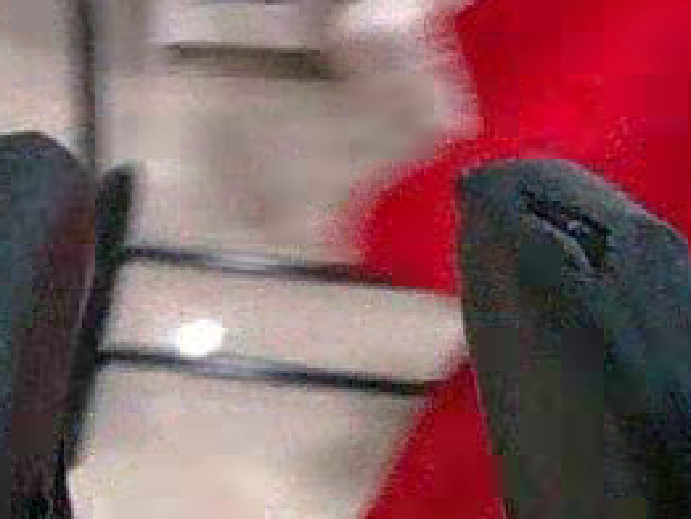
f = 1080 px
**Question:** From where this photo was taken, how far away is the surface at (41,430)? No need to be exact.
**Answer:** 74 mm.

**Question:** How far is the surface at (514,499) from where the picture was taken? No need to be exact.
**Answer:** 91 mm.

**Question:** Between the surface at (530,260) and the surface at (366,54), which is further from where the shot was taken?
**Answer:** The surface at (366,54).

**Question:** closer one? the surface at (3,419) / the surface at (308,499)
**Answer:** The surface at (3,419).

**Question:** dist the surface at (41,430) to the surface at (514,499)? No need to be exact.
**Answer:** 39 mm.

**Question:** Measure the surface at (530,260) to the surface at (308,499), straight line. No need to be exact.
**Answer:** 863 mm.

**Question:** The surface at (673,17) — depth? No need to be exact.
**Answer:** 358 mm.

